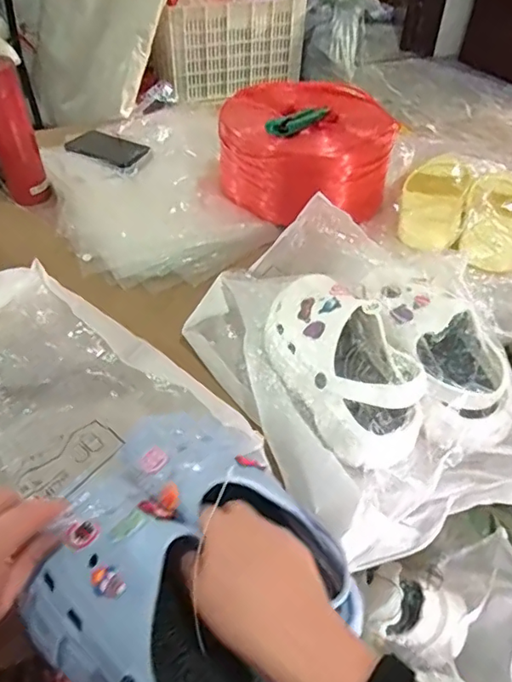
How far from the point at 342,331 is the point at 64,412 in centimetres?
28.9

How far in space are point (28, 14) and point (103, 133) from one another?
154.1 centimetres

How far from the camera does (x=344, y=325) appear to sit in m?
0.564

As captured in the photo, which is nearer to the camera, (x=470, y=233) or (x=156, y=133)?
(x=470, y=233)

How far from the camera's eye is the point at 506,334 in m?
0.708

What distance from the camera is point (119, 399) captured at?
55.3 centimetres

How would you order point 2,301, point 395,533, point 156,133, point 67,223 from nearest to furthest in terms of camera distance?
point 395,533 → point 2,301 → point 67,223 → point 156,133

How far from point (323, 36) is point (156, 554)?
2.288 metres

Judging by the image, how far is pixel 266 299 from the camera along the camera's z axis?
654mm

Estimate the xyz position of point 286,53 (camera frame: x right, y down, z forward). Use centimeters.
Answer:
(12.6, -120.1, 229.6)

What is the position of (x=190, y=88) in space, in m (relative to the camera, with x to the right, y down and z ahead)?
(-0.265, -1.032, 2.237)

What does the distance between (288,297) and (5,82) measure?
51.8 cm

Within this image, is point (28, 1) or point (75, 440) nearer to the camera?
point (75, 440)

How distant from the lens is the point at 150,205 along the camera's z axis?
785 millimetres

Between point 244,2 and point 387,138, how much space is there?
1628 mm

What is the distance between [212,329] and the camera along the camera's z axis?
27.26 inches

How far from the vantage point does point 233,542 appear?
0.386m

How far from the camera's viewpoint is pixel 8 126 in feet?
2.750

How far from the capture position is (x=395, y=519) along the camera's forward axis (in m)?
0.509

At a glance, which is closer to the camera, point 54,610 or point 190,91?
point 54,610

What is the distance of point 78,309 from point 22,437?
0.499 feet

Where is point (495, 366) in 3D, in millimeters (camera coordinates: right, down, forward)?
(241, 26, 551)

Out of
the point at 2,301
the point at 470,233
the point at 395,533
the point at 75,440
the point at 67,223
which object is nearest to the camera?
the point at 75,440
